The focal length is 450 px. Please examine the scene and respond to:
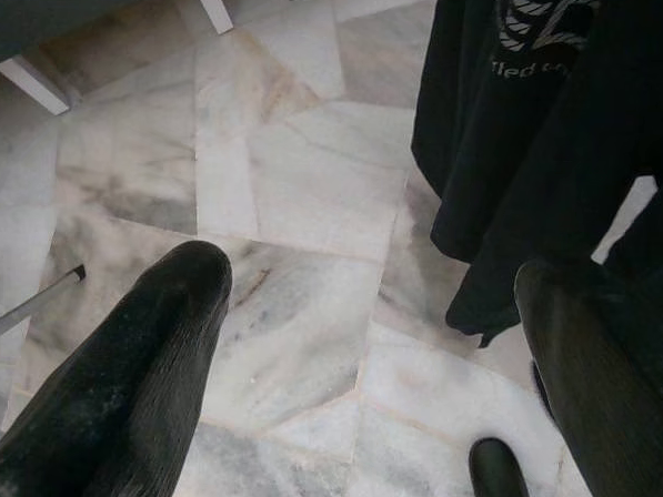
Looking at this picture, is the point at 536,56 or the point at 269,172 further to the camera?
the point at 269,172

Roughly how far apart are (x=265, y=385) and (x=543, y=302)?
0.65 meters

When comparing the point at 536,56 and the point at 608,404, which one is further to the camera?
the point at 536,56

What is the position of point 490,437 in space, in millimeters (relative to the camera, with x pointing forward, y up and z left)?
(610, -264, -221)

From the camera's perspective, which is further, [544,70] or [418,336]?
[418,336]

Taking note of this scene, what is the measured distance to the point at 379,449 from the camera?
2.075ft

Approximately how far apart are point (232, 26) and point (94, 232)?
0.49 m

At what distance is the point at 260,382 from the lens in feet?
2.26

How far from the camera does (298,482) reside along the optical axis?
2.092ft

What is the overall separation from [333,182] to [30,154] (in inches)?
24.73

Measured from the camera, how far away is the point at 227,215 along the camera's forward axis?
2.597 ft

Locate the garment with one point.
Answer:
(541,115)

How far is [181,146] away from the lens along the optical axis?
2.799 feet

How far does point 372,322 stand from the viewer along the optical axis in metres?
0.69

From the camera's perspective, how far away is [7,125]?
93.7 cm

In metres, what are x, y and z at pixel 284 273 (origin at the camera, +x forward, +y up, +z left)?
(0.740, -0.042, 0.077)

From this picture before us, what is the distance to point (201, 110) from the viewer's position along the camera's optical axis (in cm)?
87.2

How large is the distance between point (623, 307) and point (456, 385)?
2.027ft
